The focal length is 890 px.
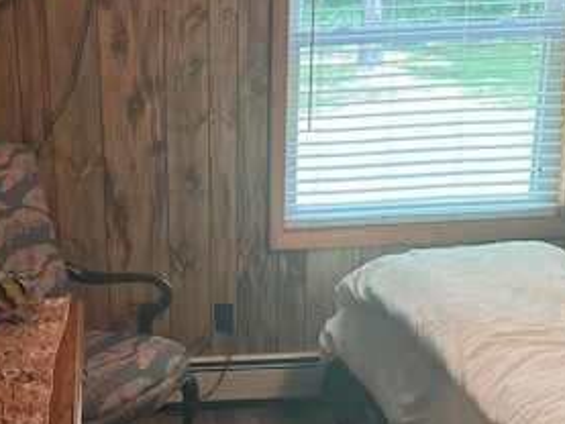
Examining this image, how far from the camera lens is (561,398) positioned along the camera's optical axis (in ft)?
6.36

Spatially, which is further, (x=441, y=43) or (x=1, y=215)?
(x=441, y=43)

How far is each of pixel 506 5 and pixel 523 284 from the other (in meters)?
1.25

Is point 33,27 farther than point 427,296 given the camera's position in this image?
Yes

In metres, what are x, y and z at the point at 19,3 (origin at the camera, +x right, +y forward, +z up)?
(-0.90, 2.97, 0.72)

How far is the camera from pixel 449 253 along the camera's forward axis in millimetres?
2863

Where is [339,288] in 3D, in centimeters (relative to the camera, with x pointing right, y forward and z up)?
(18, 304, -26)

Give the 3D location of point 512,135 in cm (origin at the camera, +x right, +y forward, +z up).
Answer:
(84, 352, 28)

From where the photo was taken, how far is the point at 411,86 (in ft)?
11.1

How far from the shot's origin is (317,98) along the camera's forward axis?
10.9 ft

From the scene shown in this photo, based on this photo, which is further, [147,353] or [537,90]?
[537,90]

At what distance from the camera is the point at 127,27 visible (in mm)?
3071

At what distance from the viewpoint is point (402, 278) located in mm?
2707

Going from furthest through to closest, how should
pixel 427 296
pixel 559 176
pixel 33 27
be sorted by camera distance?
pixel 559 176 > pixel 33 27 > pixel 427 296

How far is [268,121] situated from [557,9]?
1.12 m

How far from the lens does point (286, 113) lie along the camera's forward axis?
329cm

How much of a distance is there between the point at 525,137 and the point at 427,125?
0.39 metres

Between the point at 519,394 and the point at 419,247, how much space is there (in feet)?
5.04

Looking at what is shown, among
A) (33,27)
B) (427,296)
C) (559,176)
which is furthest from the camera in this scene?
(559,176)

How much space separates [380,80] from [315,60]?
0.84ft

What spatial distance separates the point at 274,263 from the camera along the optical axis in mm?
3413

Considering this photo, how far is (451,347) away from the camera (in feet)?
7.43

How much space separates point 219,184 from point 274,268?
1.30 feet
